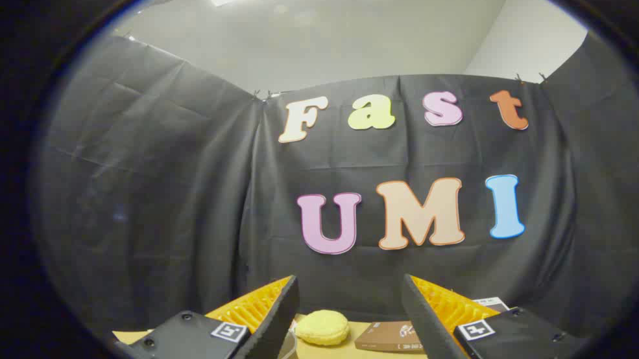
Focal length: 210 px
Operator: Which is at a greater distance from the camera, the spot at (248, 108) or the yellow round sponge @ (322, 328)?
Robot: The spot at (248, 108).
Operator: need distance the brown flat box @ (388, 337) to the yellow round sponge @ (322, 328)
Robot: 19.5 cm.
Operator: What distance separates the brown flat box @ (388, 337) from the camera?
Robot: 41.3 cm.
Operator: Distance of the spot at (333, 302) from the lens?
Robot: 80.0 cm.
Operator: Depth estimate for the spot at (318, 175), please.
Robot: 103.2 cm.
